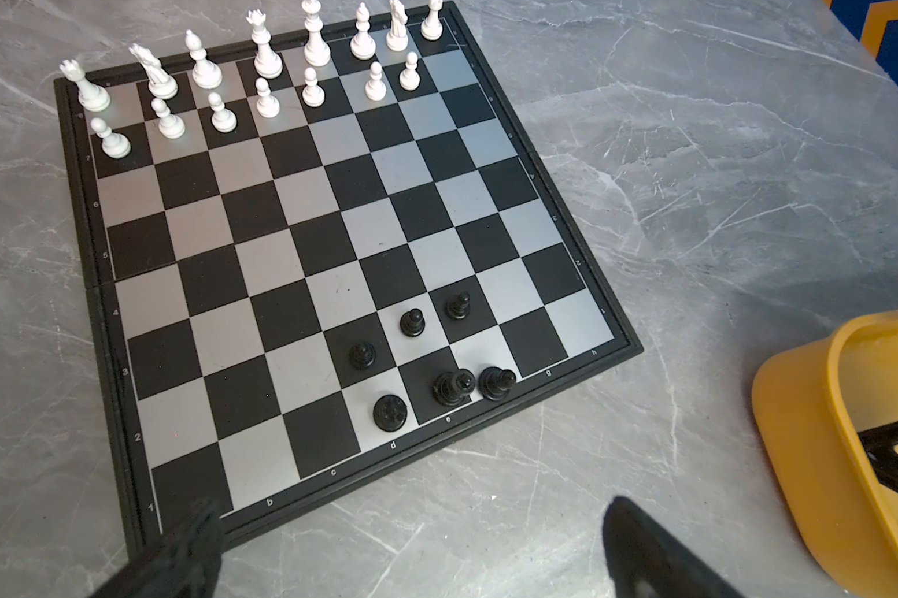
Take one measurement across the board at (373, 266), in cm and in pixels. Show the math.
True size ≈ 31.7 cm
Edge pixels: (92, 321), (576, 227)
Size in the image = √((576 - 92)² + (321 - 227)²) = 493 px
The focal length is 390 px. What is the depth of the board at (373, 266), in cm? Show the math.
Depth = focal length × true size / size in the image = 390 × 31.7 / 493 = 25.1 cm
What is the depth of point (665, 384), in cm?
27.7
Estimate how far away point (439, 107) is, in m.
0.307
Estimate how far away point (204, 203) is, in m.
0.259
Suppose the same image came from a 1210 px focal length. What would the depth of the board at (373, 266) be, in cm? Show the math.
Depth = focal length × true size / size in the image = 1210 × 31.7 / 493 = 77.8 cm
